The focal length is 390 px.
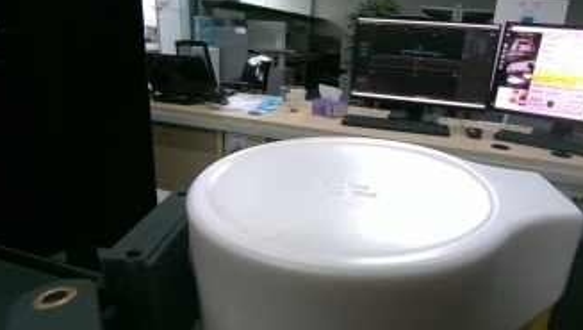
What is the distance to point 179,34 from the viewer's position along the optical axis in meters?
5.181

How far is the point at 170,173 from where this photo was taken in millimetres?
1860

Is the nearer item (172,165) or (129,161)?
(129,161)

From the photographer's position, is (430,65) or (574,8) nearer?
(430,65)

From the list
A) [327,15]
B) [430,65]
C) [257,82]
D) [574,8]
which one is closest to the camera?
[430,65]

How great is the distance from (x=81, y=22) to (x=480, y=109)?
1.528 meters

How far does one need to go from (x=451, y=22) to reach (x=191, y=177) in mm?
1333

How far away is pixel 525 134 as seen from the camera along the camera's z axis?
4.879 feet

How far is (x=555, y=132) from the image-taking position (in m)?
1.514

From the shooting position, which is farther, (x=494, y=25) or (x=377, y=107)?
(x=377, y=107)

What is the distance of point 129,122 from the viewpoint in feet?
4.499

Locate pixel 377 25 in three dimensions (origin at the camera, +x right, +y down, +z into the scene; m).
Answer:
(0.383, -0.619, 1.718)

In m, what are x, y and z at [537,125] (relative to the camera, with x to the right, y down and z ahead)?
(1.102, -0.177, 1.649)

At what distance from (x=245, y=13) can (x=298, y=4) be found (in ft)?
2.436

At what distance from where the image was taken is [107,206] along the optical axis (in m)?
1.401

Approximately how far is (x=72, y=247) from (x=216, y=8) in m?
4.731

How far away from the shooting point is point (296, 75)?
4.066 m

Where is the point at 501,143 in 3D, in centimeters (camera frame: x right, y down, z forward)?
(78.2, -8.0, 138.0)

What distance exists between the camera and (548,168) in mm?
1199

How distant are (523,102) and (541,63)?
0.539 ft

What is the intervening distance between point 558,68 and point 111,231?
1.794 meters

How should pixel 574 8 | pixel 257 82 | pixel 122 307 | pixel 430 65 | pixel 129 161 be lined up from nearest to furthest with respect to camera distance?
1. pixel 122 307
2. pixel 129 161
3. pixel 430 65
4. pixel 257 82
5. pixel 574 8

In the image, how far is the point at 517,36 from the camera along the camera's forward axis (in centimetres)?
150.6
